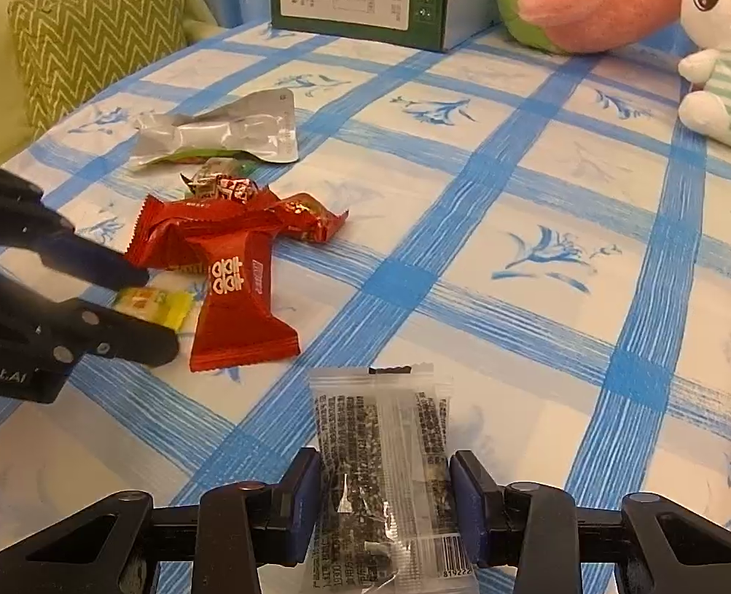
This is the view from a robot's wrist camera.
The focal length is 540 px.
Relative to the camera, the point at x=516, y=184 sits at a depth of 30.3cm.
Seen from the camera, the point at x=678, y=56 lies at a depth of 52.7cm.
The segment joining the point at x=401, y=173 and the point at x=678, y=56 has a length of 46.1cm.
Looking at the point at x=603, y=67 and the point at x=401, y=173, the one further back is the point at x=603, y=67.
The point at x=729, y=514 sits 15.6cm from the camera.
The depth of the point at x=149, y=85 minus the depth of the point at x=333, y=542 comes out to 31.5cm.
